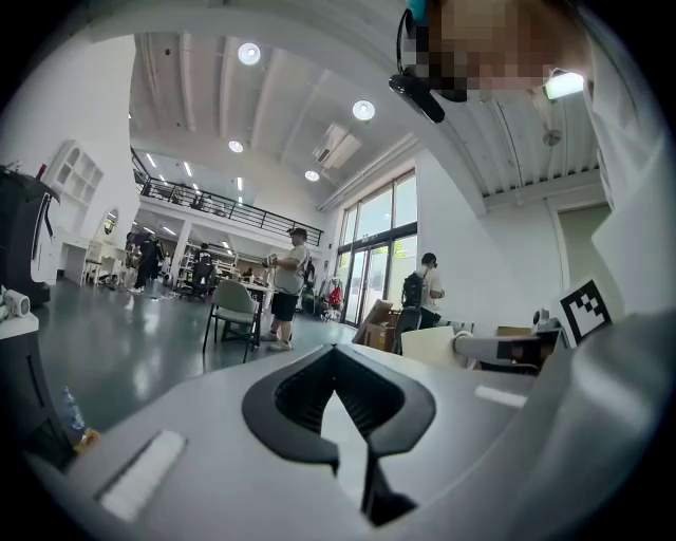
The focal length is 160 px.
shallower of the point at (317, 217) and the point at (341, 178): the point at (341, 178)
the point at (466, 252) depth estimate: 2.17 m
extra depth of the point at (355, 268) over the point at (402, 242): 1.43 m
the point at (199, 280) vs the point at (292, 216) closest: the point at (199, 280)
